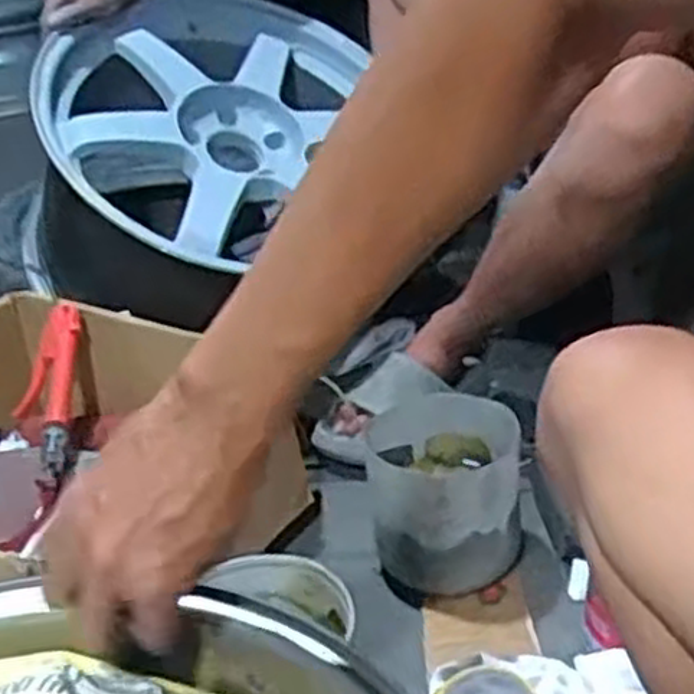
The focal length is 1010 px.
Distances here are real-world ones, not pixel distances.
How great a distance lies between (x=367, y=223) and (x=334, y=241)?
0.051 feet

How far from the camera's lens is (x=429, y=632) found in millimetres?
934

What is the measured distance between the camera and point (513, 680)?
826 millimetres

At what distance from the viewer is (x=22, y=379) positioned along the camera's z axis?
1151 mm

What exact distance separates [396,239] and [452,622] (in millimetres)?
619

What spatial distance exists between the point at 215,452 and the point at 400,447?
602mm

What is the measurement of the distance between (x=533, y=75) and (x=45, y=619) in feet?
1.242

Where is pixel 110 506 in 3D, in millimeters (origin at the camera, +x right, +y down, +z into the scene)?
(-110, 74, 461)

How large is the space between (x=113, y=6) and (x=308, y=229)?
3.234 feet

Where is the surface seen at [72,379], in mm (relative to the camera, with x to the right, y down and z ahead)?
(-300, 36, 1093)

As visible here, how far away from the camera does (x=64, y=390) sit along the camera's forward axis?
1101 millimetres

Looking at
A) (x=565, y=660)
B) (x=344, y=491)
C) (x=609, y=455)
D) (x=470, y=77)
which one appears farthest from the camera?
(x=344, y=491)

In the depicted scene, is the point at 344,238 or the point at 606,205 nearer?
the point at 344,238

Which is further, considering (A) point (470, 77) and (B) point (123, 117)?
(B) point (123, 117)

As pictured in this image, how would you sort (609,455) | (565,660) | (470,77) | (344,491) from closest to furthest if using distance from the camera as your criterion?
(470,77) → (609,455) → (565,660) → (344,491)

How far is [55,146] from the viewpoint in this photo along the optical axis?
46.30 inches

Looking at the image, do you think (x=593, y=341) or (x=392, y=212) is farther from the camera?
(x=593, y=341)

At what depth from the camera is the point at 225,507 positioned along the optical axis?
1.498 ft

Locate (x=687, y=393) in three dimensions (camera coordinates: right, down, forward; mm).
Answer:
(165, 23, 494)

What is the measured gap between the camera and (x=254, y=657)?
52.4 centimetres

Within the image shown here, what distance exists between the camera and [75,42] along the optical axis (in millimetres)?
1257

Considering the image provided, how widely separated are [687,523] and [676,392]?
2.51 inches

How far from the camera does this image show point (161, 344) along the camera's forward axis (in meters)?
1.082
